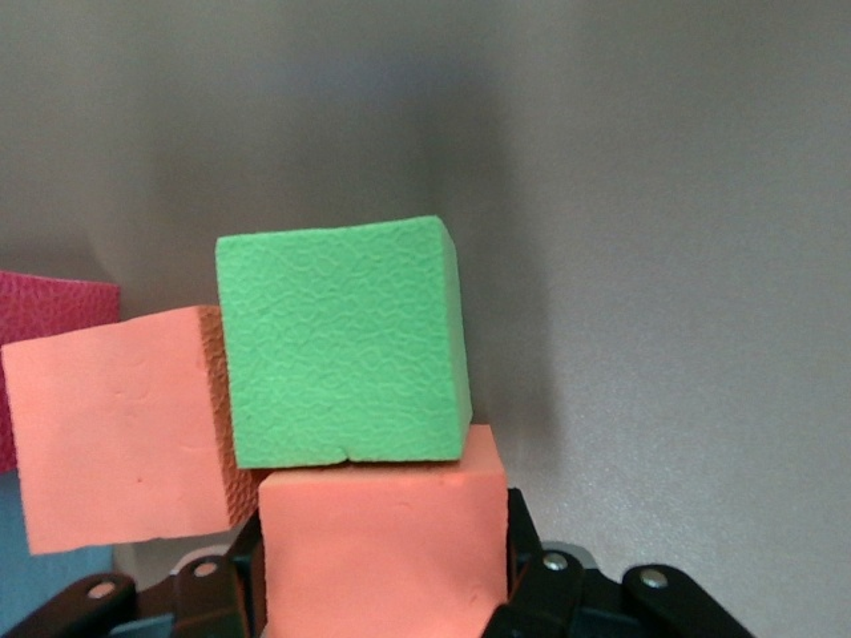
1. Which of the two, the green block @ (341, 318) or the pink block @ (382, 550), is closer to the fingers of the gripper?
pink block
2. Looking at this frame, should the TCP go left to align with the orange block @ (120, 406)?
Yes.
3. Measure how far the orange block @ (120, 406) sits above or below the gripper's centerline in the wrist view. (in m) Digits only. Positive means down.
-0.042
